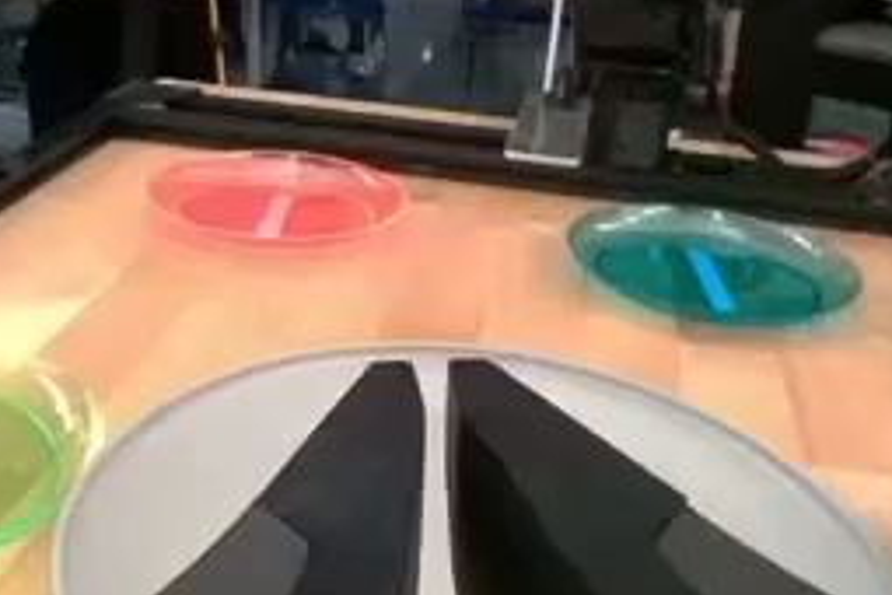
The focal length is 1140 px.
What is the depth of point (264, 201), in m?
0.676
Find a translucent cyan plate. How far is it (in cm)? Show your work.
Pixel: (701, 264)
Edges: (573, 250), (858, 282)
Apparent size = √((858 − 573)² + (282 − 250)²) = 287 px
Real size ≈ 14.9 cm
Depth = focal length × real size ÷ apparent size = 1140 × 14.9 ÷ 287 = 59.2 cm
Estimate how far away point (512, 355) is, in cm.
43.7
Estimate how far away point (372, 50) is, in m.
3.465
